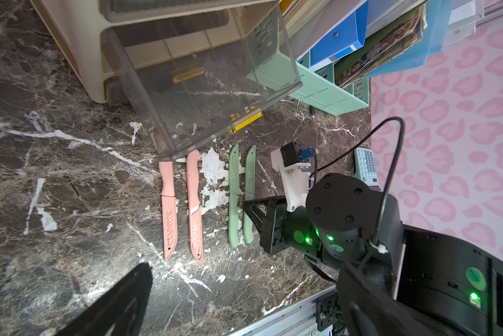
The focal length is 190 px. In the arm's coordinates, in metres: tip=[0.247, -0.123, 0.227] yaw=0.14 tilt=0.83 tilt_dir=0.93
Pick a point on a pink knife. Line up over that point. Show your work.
Pink knife: pixel (192, 173)
Going straight down, the gripper lands at: (150, 215)
Error right in the image ≈ 0.057 m
Error up in the image ≈ 0.055 m
Image right, in the arm's axes = (cos(yaw), sin(yaw)) = (cos(0.14), sin(0.14)) = (0.990, 0.140)
Image up, in the arm's axes = (-sin(yaw), cos(yaw)) = (-0.140, 0.990)
Move = error right * image right + error up * image up = 0.057 * (0.990, 0.140) + 0.055 * (-0.140, 0.990) = (0.049, 0.062) m
Goal = tip + move = (0.247, -0.123) + (0.049, 0.062) = (0.296, -0.061) m
Distance to move = sqrt(0.049^2 + 0.062^2) = 0.079 m
Lined up before the move (within 0.02 m)? 0.079 >= 0.02, so no
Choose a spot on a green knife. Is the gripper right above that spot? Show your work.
Green knife: pixel (234, 155)
Going straight down, the gripper lands at: (150, 215)
Error right in the image ≈ 0.134 m
Error up in the image ≈ 0.086 m
Image right, in the arm's axes = (cos(yaw), sin(yaw)) = (cos(0.14), sin(0.14)) = (0.990, 0.140)
Image up, in the arm's axes = (-sin(yaw), cos(yaw)) = (-0.140, 0.990)
Move = error right * image right + error up * image up = 0.134 * (0.990, 0.140) + 0.086 * (-0.140, 0.990) = (0.121, 0.104) m
Goal = tip + move = (0.247, -0.123) + (0.121, 0.104) = (0.368, -0.019) m
Distance to move = sqrt(0.121^2 + 0.104^2) = 0.160 m
Lined up (within 0.02 m)? 0.160 >= 0.02, so no
